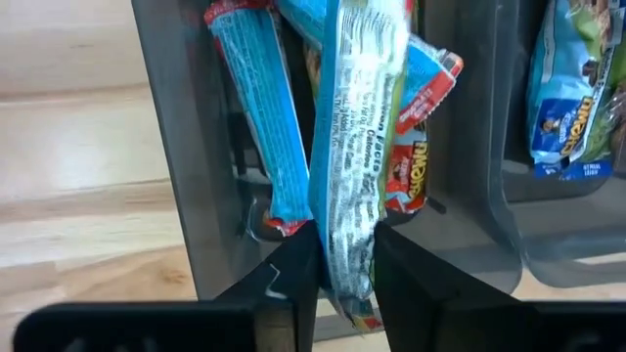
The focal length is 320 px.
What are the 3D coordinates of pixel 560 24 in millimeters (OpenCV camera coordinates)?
(133, -84, 170)

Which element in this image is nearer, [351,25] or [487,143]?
[351,25]

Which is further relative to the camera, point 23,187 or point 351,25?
point 23,187

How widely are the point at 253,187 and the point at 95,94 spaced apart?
0.331 ft

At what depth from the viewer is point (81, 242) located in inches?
7.67

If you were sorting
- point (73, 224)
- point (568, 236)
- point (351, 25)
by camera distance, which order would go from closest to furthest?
point (351, 25) → point (73, 224) → point (568, 236)

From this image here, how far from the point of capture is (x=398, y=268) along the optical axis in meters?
0.077

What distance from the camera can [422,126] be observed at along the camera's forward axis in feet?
0.546

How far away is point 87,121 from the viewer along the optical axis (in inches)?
6.95

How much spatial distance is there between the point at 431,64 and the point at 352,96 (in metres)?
0.071

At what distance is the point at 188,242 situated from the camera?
0.117m

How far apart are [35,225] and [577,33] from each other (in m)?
0.326

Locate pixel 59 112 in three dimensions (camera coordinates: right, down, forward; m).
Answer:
(-0.142, -0.037, 0.174)

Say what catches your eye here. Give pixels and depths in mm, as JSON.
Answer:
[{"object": "granola bar", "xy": [353, 147], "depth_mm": 84}]

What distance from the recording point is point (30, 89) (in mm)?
169

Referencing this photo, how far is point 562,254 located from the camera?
0.239 meters

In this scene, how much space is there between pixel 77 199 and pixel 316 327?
0.582 ft

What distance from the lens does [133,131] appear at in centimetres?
18.1
